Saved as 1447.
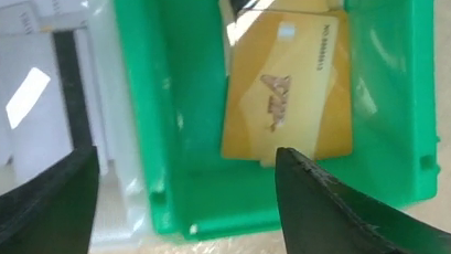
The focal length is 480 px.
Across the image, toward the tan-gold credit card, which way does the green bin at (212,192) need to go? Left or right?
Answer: Right.
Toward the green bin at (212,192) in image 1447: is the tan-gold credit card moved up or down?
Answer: Down.
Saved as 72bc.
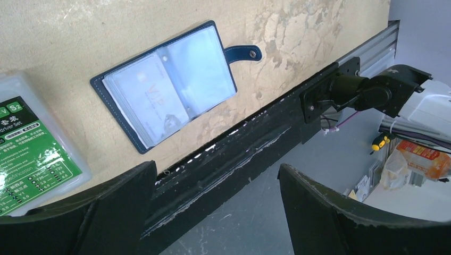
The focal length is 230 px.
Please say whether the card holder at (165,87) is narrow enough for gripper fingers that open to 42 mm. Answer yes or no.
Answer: No.
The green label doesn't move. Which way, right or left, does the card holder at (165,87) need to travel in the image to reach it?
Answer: Left.
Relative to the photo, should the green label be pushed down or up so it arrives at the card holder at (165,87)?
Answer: Up.
